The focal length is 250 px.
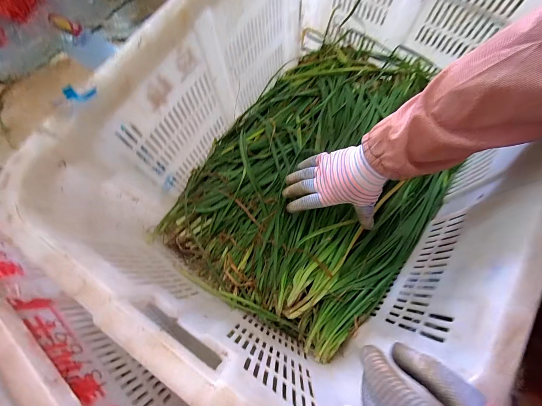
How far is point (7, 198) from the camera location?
0.789 ft

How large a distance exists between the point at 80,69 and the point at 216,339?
87.1cm

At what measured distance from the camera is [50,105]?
711 millimetres

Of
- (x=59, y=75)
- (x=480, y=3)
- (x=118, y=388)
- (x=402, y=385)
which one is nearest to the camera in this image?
(x=402, y=385)

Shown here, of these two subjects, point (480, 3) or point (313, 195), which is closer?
point (313, 195)

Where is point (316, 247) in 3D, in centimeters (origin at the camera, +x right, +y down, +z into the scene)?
(7.6, 7.6, 42.6)

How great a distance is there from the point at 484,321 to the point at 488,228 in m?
0.111

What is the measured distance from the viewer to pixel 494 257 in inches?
9.40

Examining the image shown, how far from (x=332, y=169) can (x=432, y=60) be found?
394 mm

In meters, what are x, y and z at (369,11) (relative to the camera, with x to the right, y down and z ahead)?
(0.207, -0.406, 0.531)

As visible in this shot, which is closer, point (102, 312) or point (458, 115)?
point (102, 312)

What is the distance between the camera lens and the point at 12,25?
0.778 m

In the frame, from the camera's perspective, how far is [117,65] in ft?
0.939

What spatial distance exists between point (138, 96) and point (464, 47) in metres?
0.590

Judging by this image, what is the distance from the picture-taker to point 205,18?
348 mm

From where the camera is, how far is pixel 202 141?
1.661ft

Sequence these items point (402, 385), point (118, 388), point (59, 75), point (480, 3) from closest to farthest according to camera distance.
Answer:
point (402, 385)
point (118, 388)
point (480, 3)
point (59, 75)

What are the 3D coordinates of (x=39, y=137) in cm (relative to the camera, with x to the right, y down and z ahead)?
(-24.3, -6.9, 26.4)

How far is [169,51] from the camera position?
0.328 metres

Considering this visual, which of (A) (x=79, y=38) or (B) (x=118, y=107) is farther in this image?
(A) (x=79, y=38)

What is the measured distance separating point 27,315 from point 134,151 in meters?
0.228

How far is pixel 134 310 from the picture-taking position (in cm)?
22.2

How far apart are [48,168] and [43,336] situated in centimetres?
17.9
